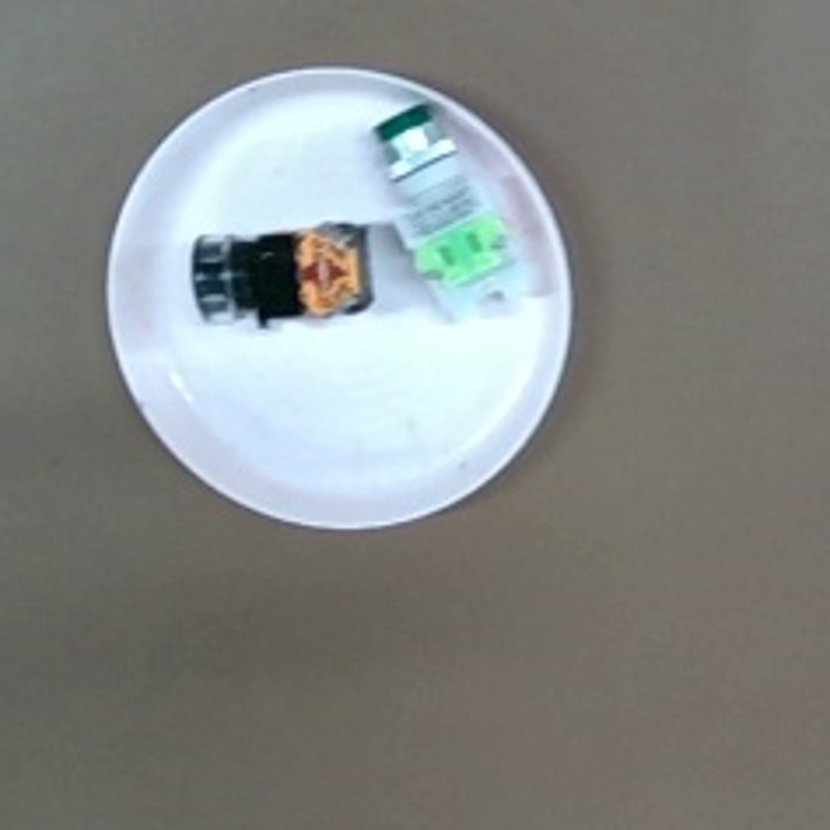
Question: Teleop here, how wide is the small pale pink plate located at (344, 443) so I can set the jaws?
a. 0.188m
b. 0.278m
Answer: a

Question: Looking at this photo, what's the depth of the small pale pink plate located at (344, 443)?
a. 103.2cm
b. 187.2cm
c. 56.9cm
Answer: c

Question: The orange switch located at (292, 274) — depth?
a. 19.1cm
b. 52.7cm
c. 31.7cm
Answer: b

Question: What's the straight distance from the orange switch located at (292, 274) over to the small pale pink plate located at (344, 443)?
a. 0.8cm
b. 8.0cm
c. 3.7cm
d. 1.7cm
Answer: b

